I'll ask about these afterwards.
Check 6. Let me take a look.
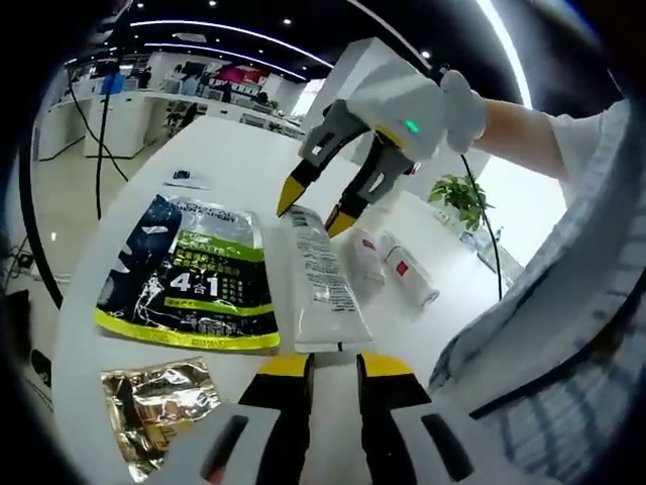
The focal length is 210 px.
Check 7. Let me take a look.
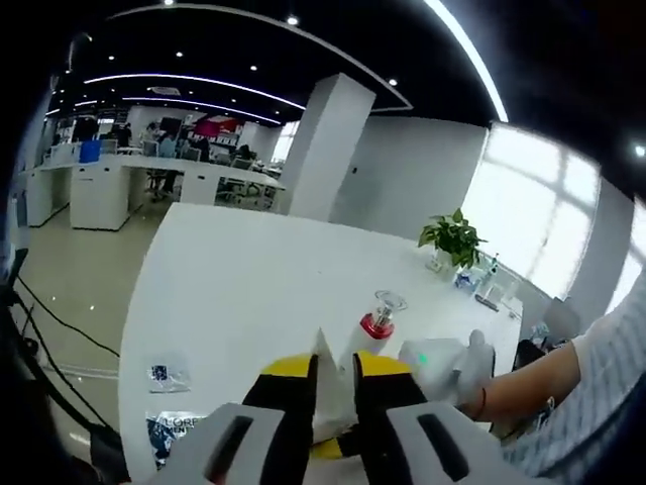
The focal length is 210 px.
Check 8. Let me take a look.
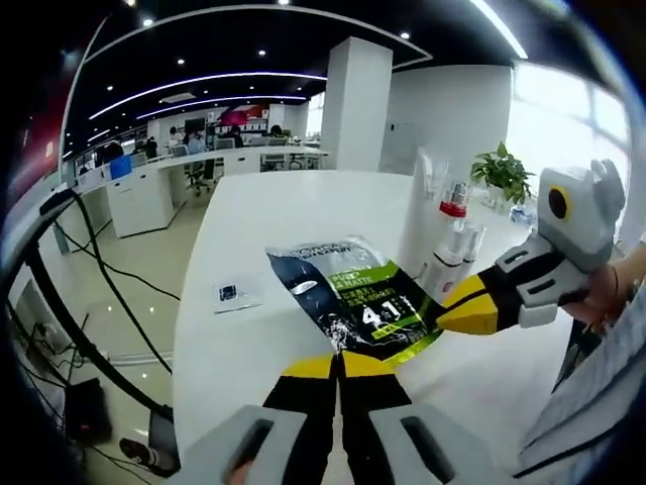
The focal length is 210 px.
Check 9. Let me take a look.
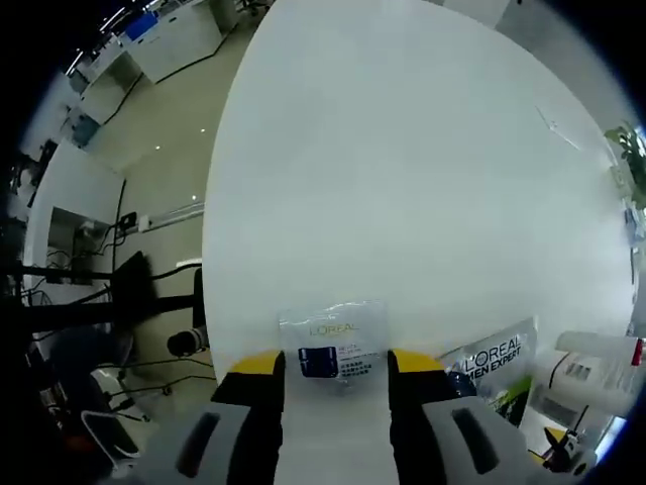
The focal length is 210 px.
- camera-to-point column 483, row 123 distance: 0.141 meters
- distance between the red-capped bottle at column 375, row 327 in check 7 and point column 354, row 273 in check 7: 0.465 meters
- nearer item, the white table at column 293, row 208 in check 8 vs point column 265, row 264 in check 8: Point column 265, row 264 in check 8
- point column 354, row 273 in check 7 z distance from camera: 0.711 meters
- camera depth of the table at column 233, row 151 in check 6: 0.372 meters
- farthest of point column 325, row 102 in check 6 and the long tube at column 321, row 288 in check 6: Point column 325, row 102 in check 6
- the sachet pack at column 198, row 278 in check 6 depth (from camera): 0.122 meters
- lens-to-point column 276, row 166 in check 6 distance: 0.414 meters
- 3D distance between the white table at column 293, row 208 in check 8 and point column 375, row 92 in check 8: 2.673 meters
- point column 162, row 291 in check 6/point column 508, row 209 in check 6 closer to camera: Point column 162, row 291 in check 6
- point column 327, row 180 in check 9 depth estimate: 0.132 meters
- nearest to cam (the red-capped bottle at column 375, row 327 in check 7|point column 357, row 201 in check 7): The red-capped bottle at column 375, row 327 in check 7
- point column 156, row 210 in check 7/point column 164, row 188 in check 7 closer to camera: Point column 156, row 210 in check 7
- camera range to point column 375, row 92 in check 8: 2.160 meters
